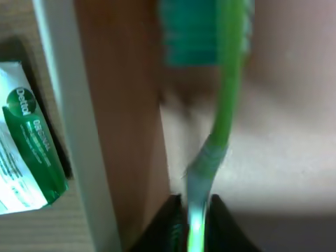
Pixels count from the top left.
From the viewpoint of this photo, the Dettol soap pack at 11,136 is 13 cm away.
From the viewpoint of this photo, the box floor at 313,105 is 12 cm away.
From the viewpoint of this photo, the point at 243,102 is 13 cm away.
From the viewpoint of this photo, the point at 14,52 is 15 cm away.
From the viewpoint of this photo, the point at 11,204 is 14 cm away.
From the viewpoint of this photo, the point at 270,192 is 14 cm away.
